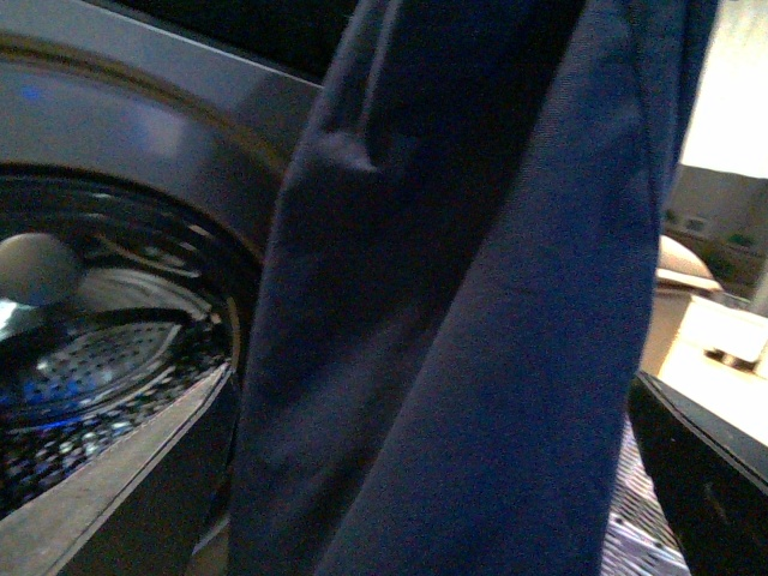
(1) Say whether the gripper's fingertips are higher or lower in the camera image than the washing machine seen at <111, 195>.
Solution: Lower.
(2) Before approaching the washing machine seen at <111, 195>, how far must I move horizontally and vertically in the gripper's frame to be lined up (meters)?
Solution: 0.192 m to the left, 0.034 m down.
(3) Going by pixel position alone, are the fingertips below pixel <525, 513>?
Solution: No.
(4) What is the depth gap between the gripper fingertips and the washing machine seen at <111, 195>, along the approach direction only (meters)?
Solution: 0.229 m.
